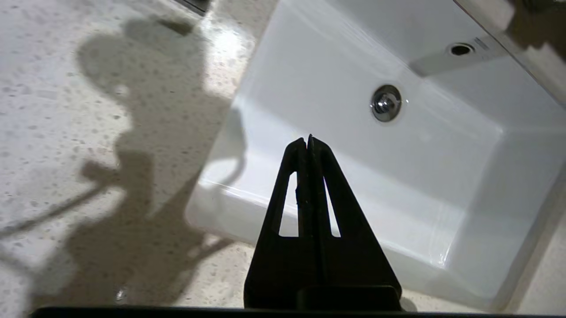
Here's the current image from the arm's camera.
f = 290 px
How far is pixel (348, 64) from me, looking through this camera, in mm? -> 393 mm
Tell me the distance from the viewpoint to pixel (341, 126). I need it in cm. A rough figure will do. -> 42 cm
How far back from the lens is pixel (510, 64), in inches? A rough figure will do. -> 13 in
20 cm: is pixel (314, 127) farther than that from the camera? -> Yes
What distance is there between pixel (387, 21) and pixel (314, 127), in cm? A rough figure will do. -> 16 cm
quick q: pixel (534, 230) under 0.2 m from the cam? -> No
